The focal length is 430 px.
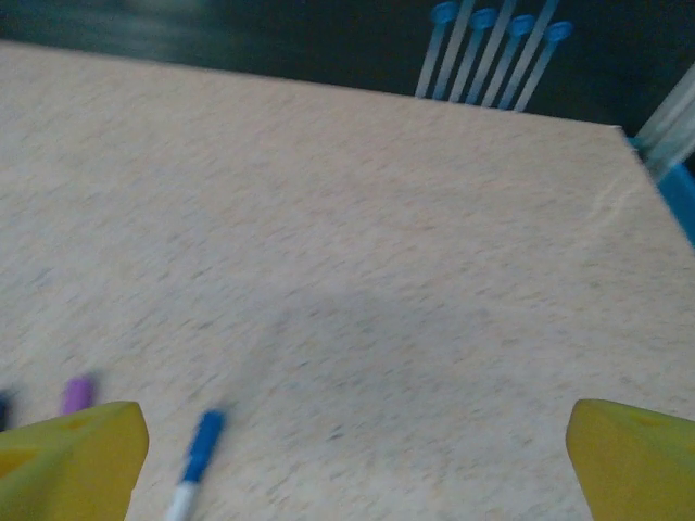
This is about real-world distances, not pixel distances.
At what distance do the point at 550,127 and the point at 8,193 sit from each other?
49.1cm

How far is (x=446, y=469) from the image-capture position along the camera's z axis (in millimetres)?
231

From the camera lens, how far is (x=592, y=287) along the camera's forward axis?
0.326m

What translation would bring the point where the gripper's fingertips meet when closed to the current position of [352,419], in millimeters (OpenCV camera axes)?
(0, 53, 146)

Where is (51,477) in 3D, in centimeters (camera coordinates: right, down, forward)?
(-4.7, 3.4, 6.7)

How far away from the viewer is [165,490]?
0.675 ft

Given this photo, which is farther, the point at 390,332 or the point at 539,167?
the point at 539,167

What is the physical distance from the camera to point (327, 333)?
0.883ft

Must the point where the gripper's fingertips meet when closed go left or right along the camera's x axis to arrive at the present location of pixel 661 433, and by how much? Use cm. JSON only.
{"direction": "right", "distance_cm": 5.2}

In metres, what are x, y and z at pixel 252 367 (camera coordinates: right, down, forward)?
(-0.057, 0.060, 0.249)

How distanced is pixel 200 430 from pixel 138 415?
5.32 inches

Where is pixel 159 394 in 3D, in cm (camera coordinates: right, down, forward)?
(-10.4, 7.1, 23.2)

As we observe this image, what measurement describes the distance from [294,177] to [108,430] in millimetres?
287

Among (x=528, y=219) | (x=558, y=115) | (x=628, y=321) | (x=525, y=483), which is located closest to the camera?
(x=525, y=483)

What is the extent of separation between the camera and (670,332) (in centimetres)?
31.0

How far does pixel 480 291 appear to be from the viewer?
0.307 m

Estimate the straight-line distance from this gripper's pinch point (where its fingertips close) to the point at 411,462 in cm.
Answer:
15.9

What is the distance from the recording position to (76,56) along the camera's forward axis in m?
0.402

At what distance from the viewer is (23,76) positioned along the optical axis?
373 mm

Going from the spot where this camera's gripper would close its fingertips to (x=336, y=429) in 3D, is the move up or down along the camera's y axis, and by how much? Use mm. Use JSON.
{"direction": "down", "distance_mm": 57}

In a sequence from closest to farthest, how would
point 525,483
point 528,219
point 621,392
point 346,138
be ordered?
point 525,483 < point 621,392 < point 528,219 < point 346,138

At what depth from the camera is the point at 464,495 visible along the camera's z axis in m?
0.224

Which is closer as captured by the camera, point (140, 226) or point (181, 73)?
point (140, 226)

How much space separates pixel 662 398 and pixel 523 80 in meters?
0.318

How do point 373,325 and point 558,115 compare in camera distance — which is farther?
point 558,115

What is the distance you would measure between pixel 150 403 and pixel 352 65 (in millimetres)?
351
